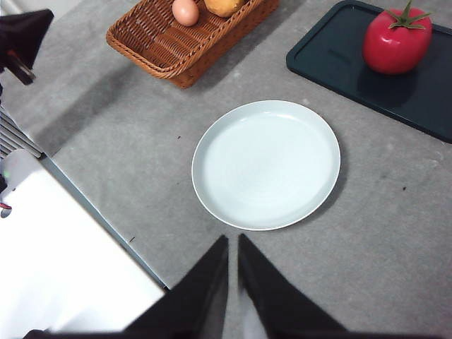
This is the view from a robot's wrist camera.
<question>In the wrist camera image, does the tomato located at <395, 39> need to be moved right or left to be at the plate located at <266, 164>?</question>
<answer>left</answer>
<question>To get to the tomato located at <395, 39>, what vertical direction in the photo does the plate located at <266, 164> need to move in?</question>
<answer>up</answer>
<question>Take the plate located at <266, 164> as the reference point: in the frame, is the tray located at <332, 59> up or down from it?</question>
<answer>up</answer>
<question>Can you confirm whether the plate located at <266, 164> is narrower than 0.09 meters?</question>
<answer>no</answer>
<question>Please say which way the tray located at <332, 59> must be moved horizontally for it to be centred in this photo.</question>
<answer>left</answer>
